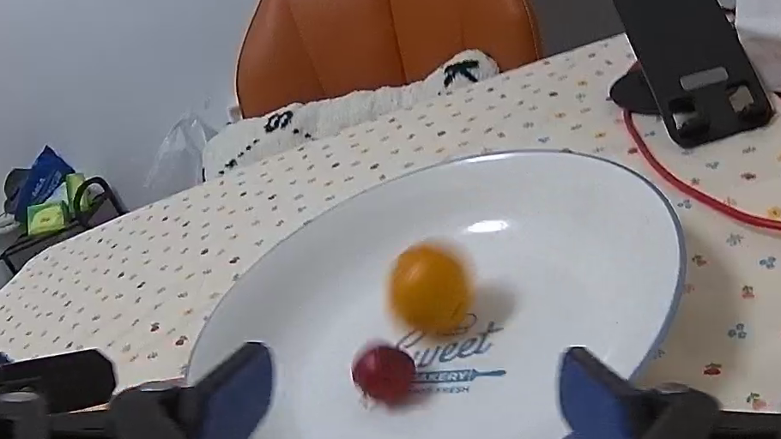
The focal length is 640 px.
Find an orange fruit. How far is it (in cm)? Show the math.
Location: (429, 280)
Endpoints: (416, 330), (445, 249)
Apparent span = √((445 - 416)² + (330 - 249)²) = 86 px
Actual span ≈ 3.5 cm
Distance from the camera = focal length · actual span / apparent span = 640 · 3.5 / 86 = 26.0 cm
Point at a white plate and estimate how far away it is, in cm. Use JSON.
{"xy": [572, 245], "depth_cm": 27.1}
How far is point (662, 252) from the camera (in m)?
0.216
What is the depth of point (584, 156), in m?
0.282
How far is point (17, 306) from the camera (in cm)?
50.9
